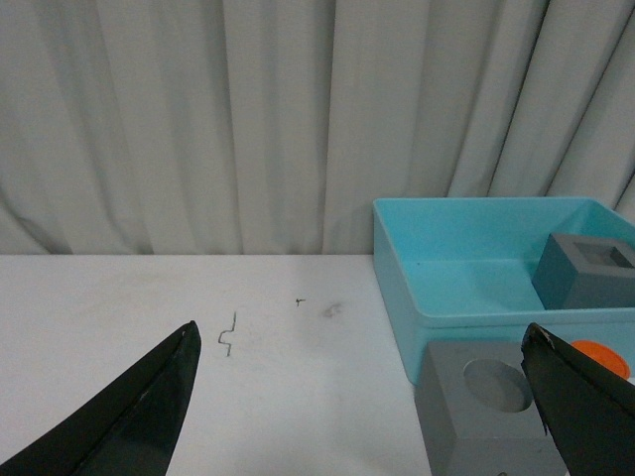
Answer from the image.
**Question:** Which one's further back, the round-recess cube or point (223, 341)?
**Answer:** Point (223, 341)

